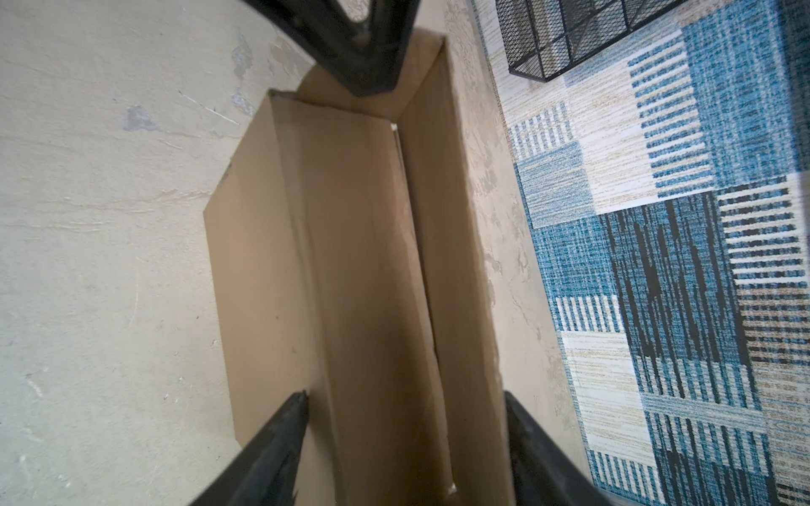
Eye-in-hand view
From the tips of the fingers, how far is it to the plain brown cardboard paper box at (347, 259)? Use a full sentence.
The gap between the jaw tips and the plain brown cardboard paper box is about 5.0 cm.
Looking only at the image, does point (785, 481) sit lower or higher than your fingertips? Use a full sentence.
Point (785, 481) is lower in the image.
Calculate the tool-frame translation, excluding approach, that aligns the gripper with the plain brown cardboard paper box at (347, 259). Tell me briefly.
You'd move 1.6 cm to the left and 4.3 cm up.
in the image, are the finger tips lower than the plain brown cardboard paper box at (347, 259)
Yes.
